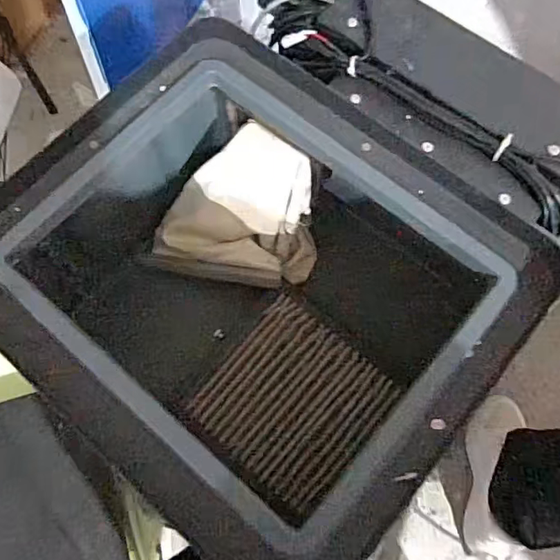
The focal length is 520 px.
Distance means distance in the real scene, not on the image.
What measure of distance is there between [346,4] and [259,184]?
0.188 meters

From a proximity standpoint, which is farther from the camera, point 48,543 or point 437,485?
point 437,485

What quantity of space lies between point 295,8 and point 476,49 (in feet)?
0.615

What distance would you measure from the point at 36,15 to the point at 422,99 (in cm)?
108.8

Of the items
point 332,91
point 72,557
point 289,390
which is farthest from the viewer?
point 72,557

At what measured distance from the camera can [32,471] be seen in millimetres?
848

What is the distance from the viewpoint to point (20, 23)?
45.87 inches

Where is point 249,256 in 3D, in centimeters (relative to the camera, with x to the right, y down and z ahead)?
(-3.7, -2.5, 59.2)

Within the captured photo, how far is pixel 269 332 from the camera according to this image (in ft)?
1.880

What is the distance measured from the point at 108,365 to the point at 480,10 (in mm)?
1387

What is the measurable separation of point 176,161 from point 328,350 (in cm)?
28.0

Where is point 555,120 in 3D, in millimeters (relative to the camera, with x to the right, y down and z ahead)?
(241, -139, 477)

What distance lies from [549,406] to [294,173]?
740 mm

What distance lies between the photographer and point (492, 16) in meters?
1.338

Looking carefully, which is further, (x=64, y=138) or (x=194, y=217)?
(x=194, y=217)

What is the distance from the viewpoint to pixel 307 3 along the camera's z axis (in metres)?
0.552

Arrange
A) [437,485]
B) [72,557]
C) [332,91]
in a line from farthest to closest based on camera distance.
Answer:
1. [437,485]
2. [72,557]
3. [332,91]

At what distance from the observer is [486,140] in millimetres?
458

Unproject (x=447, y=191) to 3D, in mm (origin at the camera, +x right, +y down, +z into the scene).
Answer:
(139, -73, 447)

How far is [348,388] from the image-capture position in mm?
554

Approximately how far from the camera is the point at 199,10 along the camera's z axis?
1336 mm

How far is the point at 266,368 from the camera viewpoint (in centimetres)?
55.6
